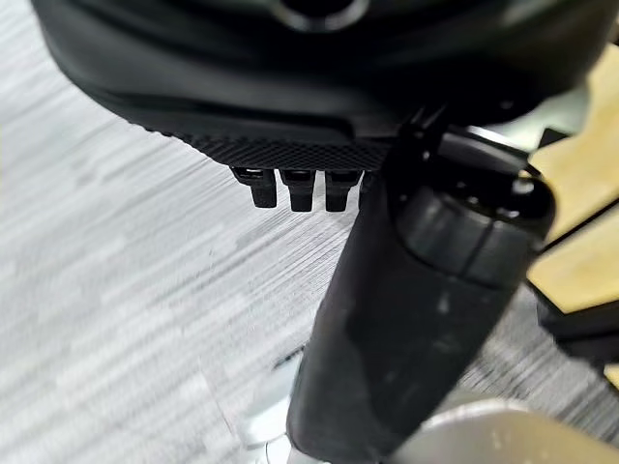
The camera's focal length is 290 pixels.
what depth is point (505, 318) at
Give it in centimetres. 56.3
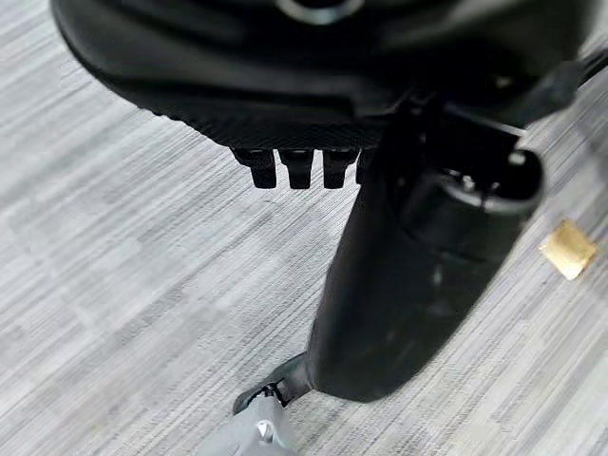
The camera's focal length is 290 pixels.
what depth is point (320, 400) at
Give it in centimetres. 56.3
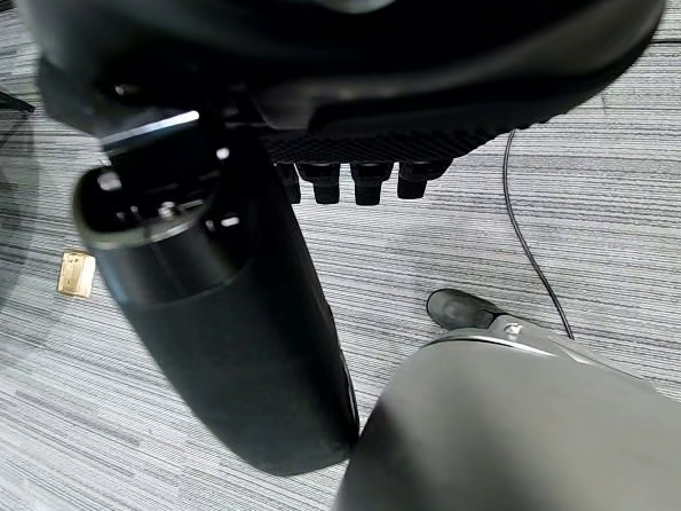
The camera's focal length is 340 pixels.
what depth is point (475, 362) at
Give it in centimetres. 13.5
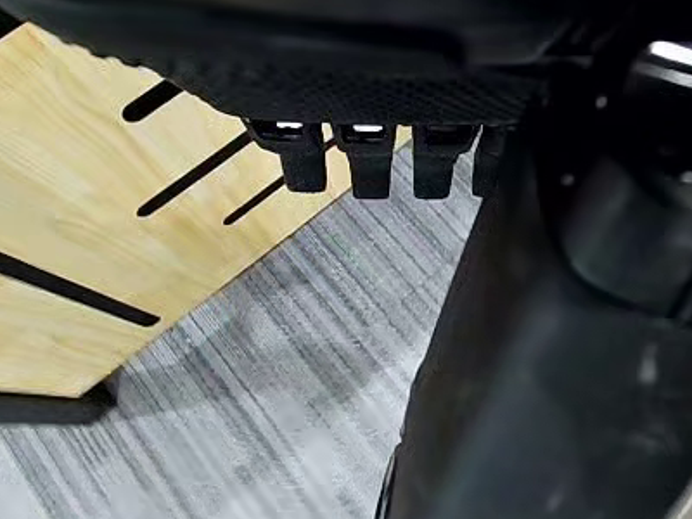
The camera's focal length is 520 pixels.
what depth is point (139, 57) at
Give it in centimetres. 6.8
